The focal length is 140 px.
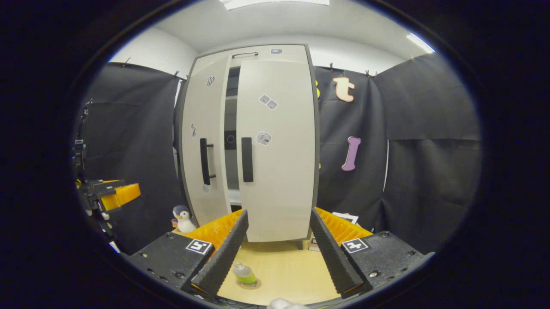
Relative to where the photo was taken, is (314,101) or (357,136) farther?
(357,136)

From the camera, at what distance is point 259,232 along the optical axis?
43.7cm

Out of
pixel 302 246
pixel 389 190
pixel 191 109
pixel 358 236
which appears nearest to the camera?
pixel 358 236

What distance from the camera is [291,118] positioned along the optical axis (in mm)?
400

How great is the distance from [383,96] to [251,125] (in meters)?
1.194

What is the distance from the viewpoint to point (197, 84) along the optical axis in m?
0.376

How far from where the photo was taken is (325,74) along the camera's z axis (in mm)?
909

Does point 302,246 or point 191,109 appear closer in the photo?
point 191,109

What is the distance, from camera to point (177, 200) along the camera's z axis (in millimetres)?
971

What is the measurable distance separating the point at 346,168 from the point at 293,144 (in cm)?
75.9

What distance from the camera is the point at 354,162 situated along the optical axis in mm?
953

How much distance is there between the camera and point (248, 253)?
537 millimetres

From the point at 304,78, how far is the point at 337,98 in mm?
689

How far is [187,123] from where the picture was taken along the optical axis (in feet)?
1.321

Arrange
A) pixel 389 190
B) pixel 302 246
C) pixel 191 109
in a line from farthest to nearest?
pixel 389 190
pixel 302 246
pixel 191 109

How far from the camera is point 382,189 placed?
3.034ft

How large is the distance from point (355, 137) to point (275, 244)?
3.269 feet

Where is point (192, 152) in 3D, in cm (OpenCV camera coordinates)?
(-28.1, -1.8, 40.4)

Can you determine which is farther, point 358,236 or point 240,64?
point 240,64

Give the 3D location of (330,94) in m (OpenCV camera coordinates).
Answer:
(0.434, -0.567, 0.924)

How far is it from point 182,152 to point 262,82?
39.6 cm

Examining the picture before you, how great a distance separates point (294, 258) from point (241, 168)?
0.560 meters

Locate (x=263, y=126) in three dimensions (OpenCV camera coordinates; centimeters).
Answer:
(-3.6, -10.0, 38.4)
